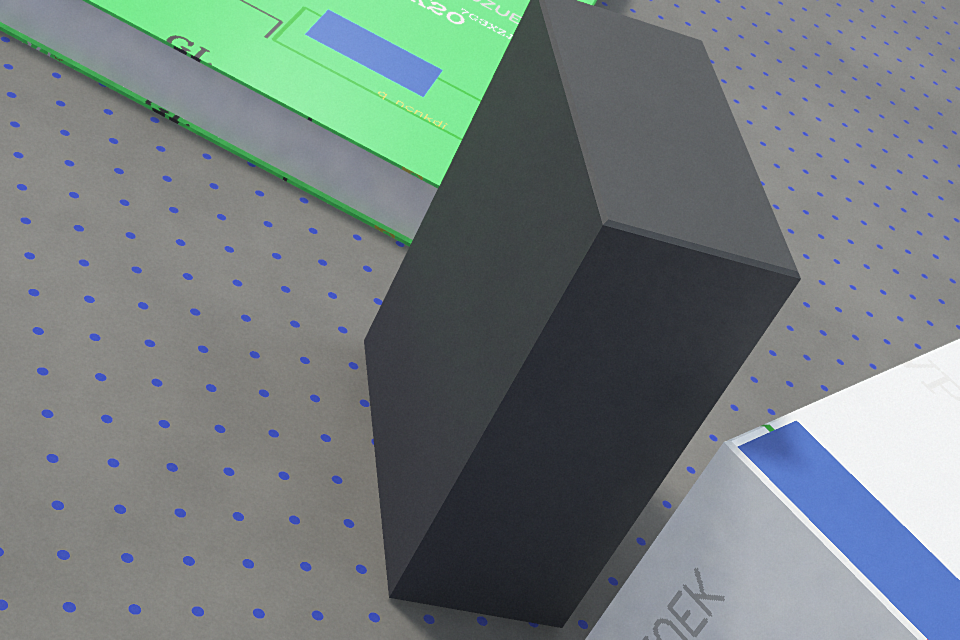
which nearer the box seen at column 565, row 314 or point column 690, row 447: the box seen at column 565, row 314
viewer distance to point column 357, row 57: 43.2 cm
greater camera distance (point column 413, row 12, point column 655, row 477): point column 413, row 12
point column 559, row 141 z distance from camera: 29.0 cm
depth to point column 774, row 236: 28.3 cm
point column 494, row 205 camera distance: 31.4 cm
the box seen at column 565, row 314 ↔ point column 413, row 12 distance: 21.0 cm
